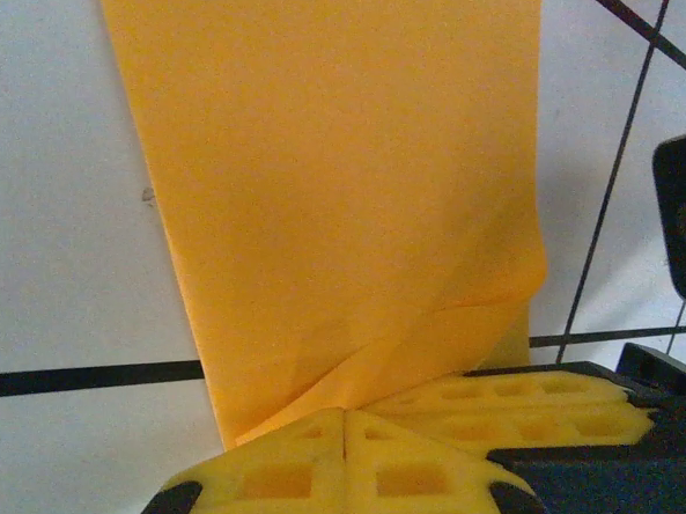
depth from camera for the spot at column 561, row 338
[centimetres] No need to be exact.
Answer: about 16 cm
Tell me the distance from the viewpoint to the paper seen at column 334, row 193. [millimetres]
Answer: about 91 mm
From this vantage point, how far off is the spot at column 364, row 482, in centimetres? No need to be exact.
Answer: about 6 cm
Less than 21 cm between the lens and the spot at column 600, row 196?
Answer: yes
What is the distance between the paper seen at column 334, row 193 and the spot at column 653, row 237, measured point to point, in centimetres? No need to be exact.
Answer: about 15 cm
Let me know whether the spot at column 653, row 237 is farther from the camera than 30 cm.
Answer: no
